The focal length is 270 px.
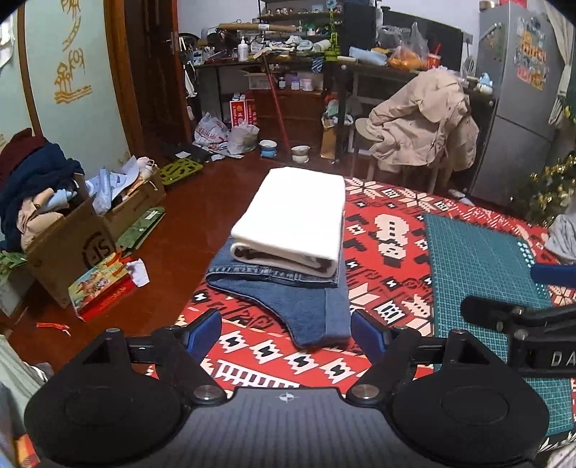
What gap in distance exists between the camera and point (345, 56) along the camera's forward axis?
1290mm

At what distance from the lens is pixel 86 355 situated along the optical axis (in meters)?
0.07

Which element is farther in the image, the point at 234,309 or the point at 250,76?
the point at 250,76

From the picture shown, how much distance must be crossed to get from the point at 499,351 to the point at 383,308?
0.20m

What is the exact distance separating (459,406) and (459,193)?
1902 mm

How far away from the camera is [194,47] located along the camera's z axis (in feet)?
5.27

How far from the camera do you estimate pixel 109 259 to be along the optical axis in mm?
981

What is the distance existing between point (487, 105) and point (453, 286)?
4.959 ft

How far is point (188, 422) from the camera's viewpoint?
0.155ft

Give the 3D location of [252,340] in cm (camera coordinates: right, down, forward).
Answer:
(-4.3, 11.2, 32.0)

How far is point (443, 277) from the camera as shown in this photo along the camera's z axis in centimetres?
39.0

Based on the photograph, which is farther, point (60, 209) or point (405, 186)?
point (405, 186)

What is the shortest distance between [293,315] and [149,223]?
4.020 ft

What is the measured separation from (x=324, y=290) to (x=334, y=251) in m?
0.06

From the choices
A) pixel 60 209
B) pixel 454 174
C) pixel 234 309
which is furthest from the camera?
pixel 454 174

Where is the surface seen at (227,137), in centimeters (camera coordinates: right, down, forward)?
(-49.2, -93.2, 202.3)

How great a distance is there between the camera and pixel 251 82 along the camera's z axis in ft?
5.38

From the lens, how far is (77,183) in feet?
2.98

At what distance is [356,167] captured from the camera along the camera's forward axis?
4.725 feet

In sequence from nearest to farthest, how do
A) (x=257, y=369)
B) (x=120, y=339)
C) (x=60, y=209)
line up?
(x=120, y=339) < (x=257, y=369) < (x=60, y=209)

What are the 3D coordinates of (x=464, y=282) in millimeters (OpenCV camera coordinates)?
(300, 52, 380)

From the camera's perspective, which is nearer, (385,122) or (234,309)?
(234,309)

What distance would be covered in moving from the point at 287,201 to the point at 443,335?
0.30 metres
